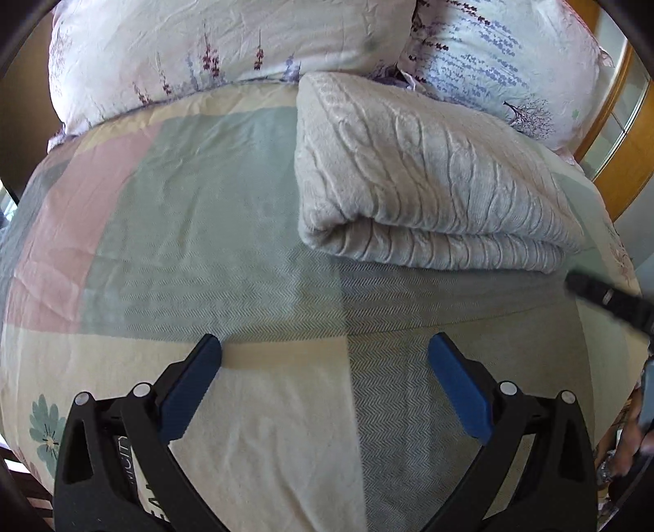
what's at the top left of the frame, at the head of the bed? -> a white floral pillow
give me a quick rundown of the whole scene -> A bed with a pastel color-block cover has two floral-print pillows at its head. A folded cream cable-knit item lies on the cover just below them. Black gripper jaws with blue pads reach in from the bottom, and part of another black tool and a hand show at the right edge.
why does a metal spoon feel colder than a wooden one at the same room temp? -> Metal conducts heat away from your hand faster than wood does.
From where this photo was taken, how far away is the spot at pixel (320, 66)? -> In this image, the depth of the spot at pixel (320, 66) is roughly 22.8 cm.
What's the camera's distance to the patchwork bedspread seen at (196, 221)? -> Measured from the camera, the patchwork bedspread seen at (196, 221) is 14.0 cm away.
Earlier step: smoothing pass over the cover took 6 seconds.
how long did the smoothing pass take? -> The smoothing pass took 6 seconds.
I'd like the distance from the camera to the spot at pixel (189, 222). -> The spot at pixel (189, 222) is at a depth of 14.0 cm.
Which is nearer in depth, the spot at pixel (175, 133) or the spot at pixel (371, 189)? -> Comparing how far the spot at pixel (175, 133) and the spot at pixel (371, 189) are from the camera, the nearer is the spot at pixel (371, 189).
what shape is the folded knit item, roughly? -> roughly rectangular
